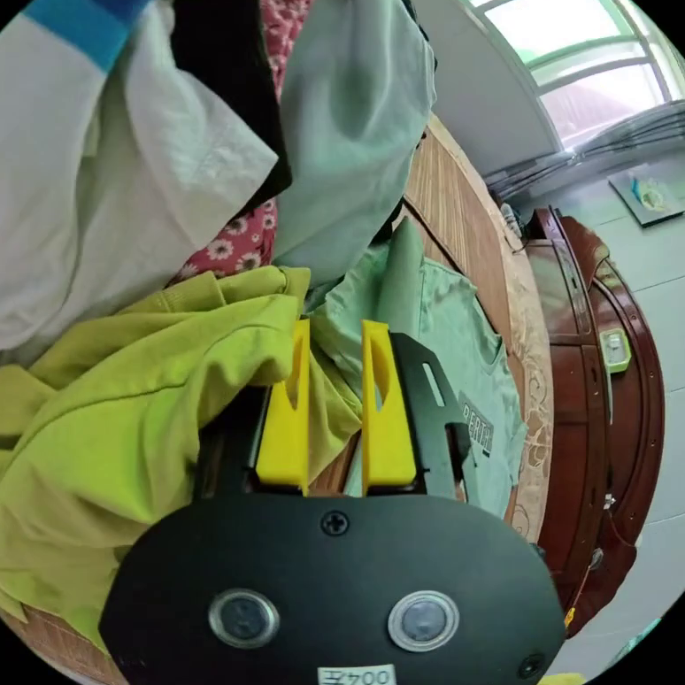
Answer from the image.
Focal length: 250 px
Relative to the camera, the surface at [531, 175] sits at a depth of 169.1 centimeters.
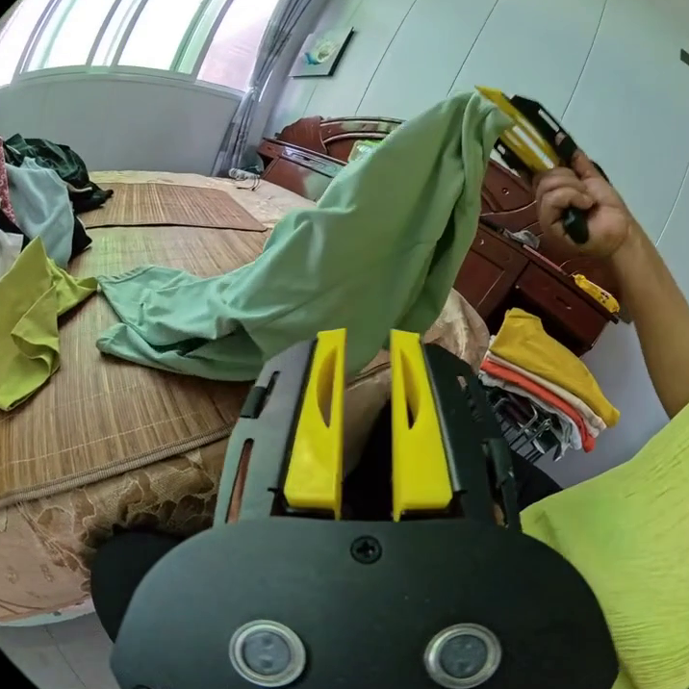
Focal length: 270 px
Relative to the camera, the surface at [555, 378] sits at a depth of 70.6 centimeters.
